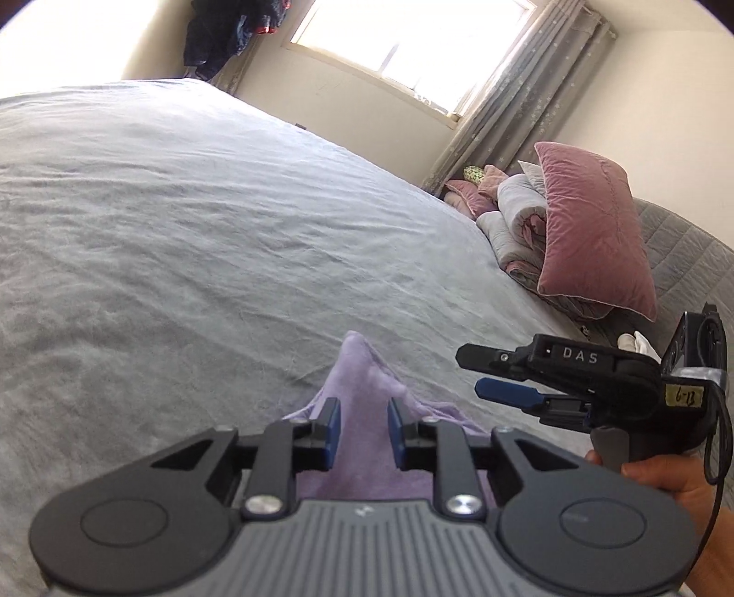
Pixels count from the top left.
Input: Between the spot at (x=361, y=55) and the spot at (x=493, y=134), how far is it, in cm? Roughly is fine.
Output: Looks like 112cm.
Input: Do you have the wrinkled pale grey bedsheet in sight? True or false?
Output: true
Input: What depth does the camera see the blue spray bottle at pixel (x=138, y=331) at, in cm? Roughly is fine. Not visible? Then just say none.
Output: none
Input: Report the depth value at the spot at (x=174, y=61). (in cm) Roughly is fine.
Output: 140cm or so.
